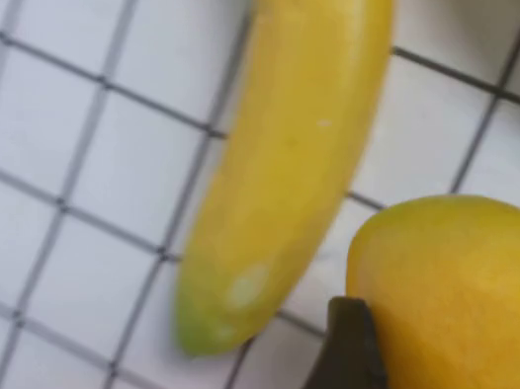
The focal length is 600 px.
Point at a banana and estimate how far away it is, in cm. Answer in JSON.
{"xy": [318, 47], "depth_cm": 16.2}
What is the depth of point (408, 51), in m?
0.189
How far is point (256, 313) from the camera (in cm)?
18.0
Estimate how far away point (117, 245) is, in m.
0.217
